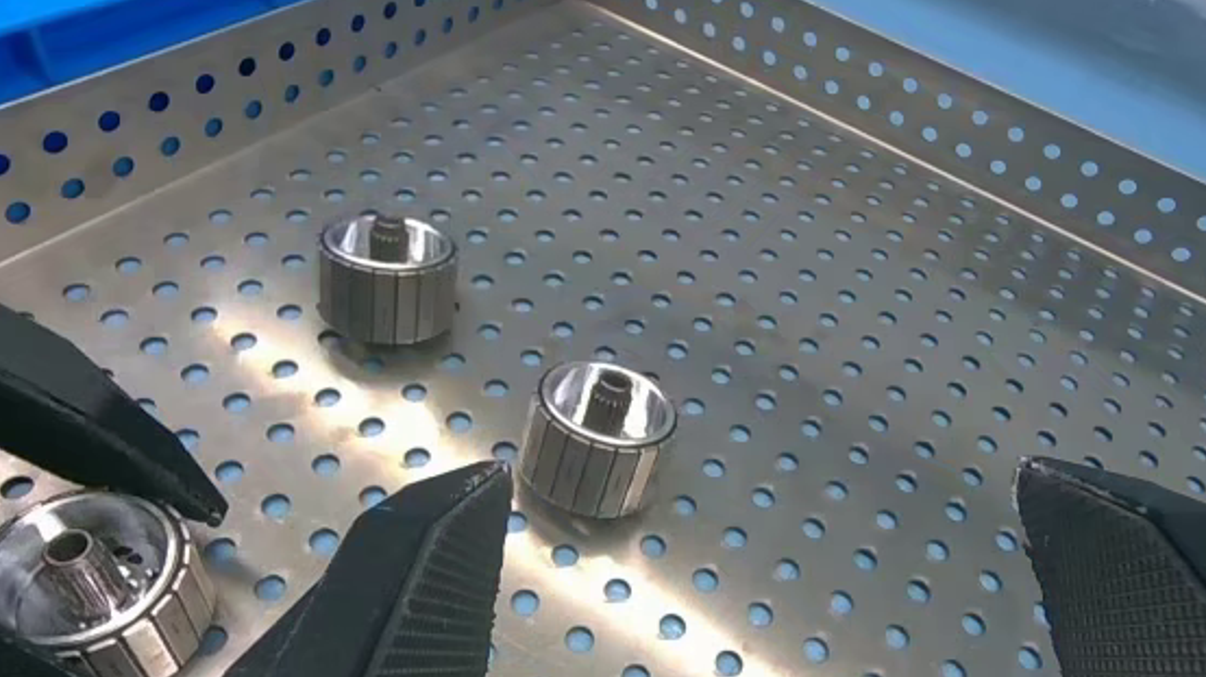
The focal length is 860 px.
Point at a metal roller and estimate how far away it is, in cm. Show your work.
Pixel: (601, 423)
Endpoints: (567, 510), (622, 366)
Span in the image = √((622 - 567)² + (510 - 366)²) = 154 px
Real span ≈ 4.0 cm
Distance from the camera = focal length × real span / span in the image = 860 × 4.0 / 154 = 22.3 cm
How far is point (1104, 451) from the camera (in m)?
0.293
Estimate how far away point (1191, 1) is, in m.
0.536
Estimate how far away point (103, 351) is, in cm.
23.6
